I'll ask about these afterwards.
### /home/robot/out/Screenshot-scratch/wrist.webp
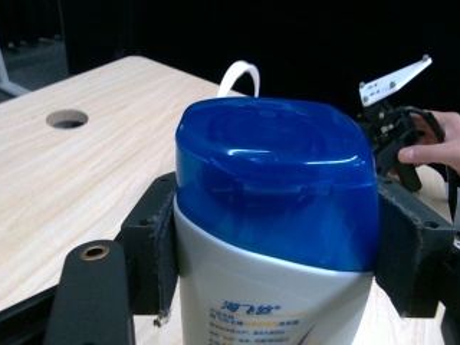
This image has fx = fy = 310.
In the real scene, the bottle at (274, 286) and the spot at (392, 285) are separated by 32mm, point to point.
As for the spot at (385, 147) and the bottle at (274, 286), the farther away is the spot at (385, 147).
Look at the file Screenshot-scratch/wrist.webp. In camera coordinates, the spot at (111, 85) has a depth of 506mm.
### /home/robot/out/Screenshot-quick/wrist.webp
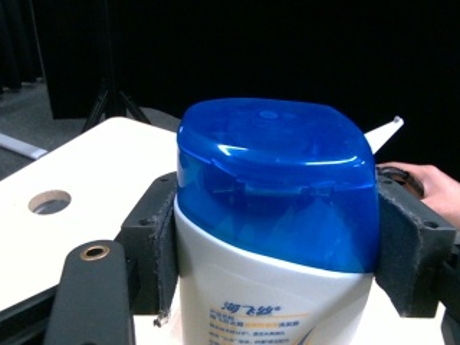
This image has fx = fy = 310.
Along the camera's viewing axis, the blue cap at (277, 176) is 68mm out.
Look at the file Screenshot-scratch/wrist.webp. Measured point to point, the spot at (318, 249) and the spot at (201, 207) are 29mm apart.
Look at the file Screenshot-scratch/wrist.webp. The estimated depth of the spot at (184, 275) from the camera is 86mm.
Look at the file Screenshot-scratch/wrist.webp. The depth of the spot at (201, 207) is 73mm.
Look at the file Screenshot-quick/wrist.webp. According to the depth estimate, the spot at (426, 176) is 378mm from the camera.
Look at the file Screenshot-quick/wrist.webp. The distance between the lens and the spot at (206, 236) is 75mm.
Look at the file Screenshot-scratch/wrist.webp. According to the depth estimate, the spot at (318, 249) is 71mm from the camera.
